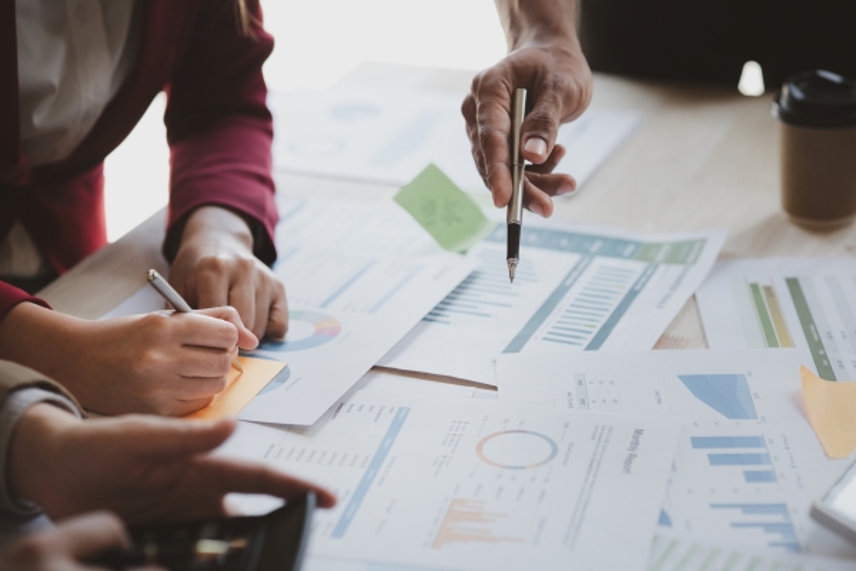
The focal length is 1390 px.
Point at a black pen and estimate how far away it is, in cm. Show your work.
Pixel: (515, 182)
Endpoints: (512, 281), (518, 89)
Size in pixels = √((518 − 512)² + (281 − 89)²) = 192 px
True size ≈ 13.5 cm
Depth = focal length × true size / size in pixels = 1390 × 13.5 / 192 = 97.7 cm
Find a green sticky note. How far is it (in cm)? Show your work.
Pixel: (444, 210)
Endpoints: (410, 183), (480, 240)
Size in pixels = √((480 − 410)² + (240 − 183)²) = 90 px
True size ≈ 7.3 cm
Depth = focal length × true size / size in pixels = 1390 × 7.3 / 90 = 112.7 cm
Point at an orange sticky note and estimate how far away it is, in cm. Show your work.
Pixel: (240, 388)
Endpoints: (193, 418), (277, 361)
Size in pixels = √((277 − 193)² + (418 − 361)²) = 102 px
True size ≈ 6.7 cm
Depth = focal length × true size / size in pixels = 1390 × 6.7 / 102 = 91.3 cm
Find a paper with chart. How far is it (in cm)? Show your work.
Pixel: (340, 299)
Endpoints: (240, 416), (420, 230)
Size in pixels = √((420 − 240)² + (416 − 230)²) = 259 px
True size ≈ 19.2 cm
Depth = focal length × true size / size in pixels = 1390 × 19.2 / 259 = 103.0 cm
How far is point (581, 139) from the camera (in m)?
1.297
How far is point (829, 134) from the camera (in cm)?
107.9
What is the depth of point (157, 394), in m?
0.871
